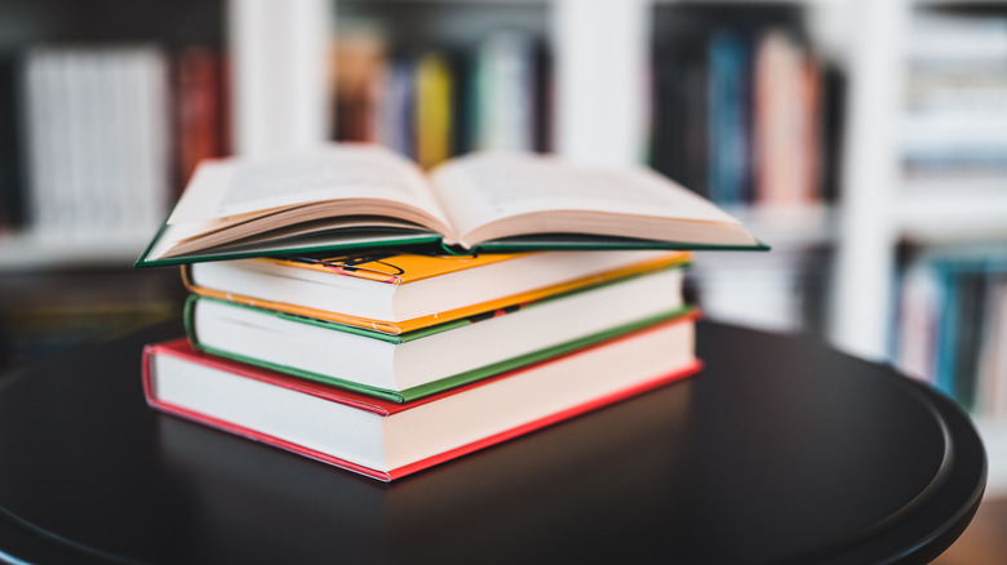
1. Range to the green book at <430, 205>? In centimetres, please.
61.2 cm
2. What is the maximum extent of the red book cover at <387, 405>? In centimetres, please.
23.2 cm
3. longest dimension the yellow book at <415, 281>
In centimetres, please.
20.6 cm
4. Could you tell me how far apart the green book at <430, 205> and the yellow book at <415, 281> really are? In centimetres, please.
6.5 cm
